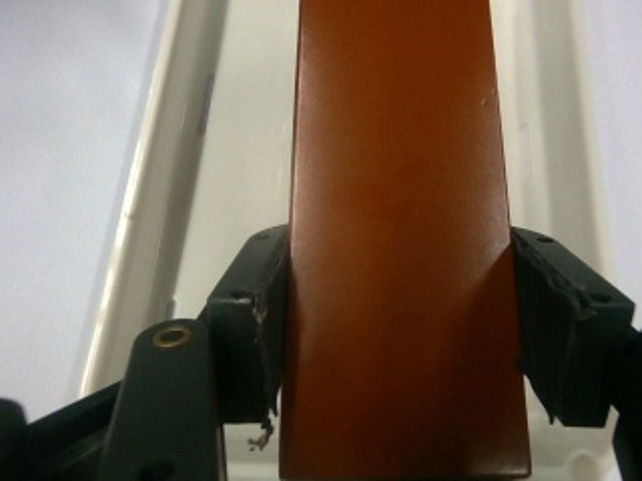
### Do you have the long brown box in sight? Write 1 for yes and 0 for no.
1

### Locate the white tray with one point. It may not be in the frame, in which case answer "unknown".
(155, 201)

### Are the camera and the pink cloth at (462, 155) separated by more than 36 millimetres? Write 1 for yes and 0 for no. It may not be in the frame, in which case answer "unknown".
unknown

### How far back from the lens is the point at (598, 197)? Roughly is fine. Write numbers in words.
one hundred ninety-two millimetres

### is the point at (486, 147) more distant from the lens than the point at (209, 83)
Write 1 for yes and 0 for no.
0

